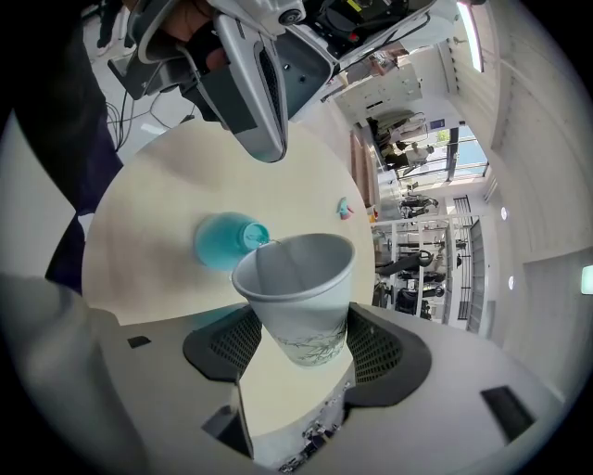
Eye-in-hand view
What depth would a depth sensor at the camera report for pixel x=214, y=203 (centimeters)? 21.2 centimetres
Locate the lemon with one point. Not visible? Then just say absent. absent
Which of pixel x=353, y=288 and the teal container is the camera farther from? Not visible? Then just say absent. pixel x=353, y=288
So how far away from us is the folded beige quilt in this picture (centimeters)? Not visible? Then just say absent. absent
